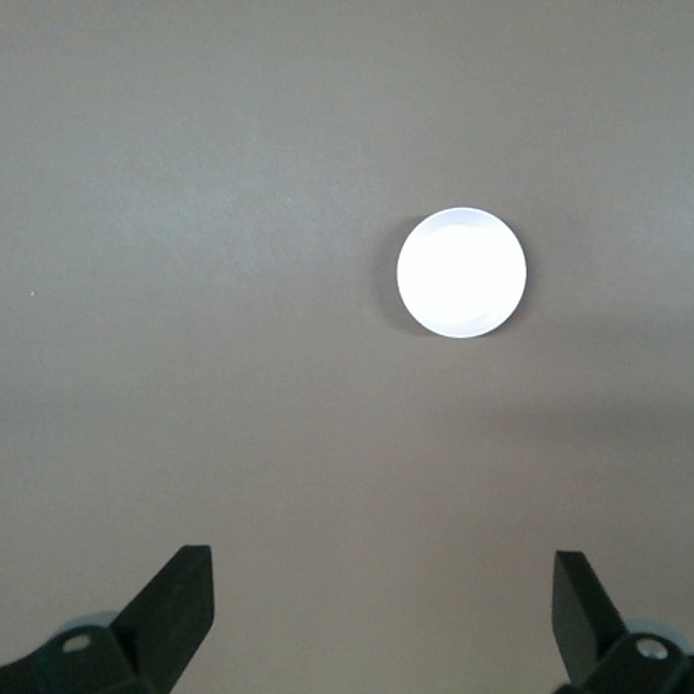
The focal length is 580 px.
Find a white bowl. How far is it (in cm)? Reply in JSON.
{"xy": [461, 272], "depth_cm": 57.0}
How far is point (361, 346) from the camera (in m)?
0.597
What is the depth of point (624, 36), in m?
0.546
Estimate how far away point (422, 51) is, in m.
0.552
